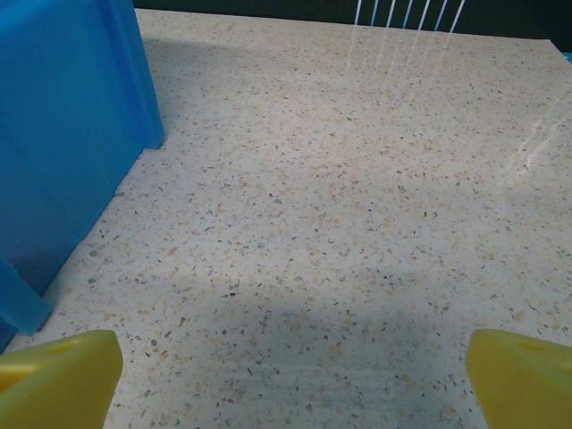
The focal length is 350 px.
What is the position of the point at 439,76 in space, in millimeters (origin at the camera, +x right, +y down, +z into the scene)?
(146, -137, 335)

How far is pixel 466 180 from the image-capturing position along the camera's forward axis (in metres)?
0.246

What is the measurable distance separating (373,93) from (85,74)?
0.226 m

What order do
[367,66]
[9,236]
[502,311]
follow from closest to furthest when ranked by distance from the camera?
1. [9,236]
2. [502,311]
3. [367,66]

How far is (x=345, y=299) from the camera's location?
0.184 meters

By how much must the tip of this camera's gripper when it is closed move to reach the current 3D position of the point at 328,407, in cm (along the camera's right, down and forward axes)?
(1.7, 4.8, 5.8)

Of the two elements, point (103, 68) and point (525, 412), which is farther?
point (103, 68)

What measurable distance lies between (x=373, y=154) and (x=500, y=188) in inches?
3.57

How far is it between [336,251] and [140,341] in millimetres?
112

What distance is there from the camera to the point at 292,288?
0.612ft

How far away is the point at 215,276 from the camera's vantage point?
188mm

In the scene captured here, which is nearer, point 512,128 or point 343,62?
point 512,128

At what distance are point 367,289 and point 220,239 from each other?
0.288 ft

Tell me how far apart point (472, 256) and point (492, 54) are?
0.281m

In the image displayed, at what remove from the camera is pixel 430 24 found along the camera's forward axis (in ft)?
1.293

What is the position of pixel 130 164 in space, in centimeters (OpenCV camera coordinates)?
(-10.6, -3.6, 23.6)

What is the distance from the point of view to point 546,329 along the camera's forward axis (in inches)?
7.04

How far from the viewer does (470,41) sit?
388mm

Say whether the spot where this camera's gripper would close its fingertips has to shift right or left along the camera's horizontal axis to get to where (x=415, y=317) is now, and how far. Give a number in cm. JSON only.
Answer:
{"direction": "right", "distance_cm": 6.4}

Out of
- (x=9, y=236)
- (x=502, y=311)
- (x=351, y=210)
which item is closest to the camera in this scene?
(x=9, y=236)

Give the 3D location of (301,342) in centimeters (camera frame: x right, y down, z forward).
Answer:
(0.7, 6.0, 16.9)

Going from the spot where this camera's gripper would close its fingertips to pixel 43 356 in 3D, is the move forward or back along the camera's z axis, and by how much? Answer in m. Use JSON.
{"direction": "back", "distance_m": 0.019}

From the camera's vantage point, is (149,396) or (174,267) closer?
(149,396)

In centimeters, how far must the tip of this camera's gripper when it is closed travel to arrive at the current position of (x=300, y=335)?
8.1

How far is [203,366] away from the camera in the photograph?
159mm

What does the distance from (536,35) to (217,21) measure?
0.362 m

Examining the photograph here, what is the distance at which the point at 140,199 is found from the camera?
0.719 ft
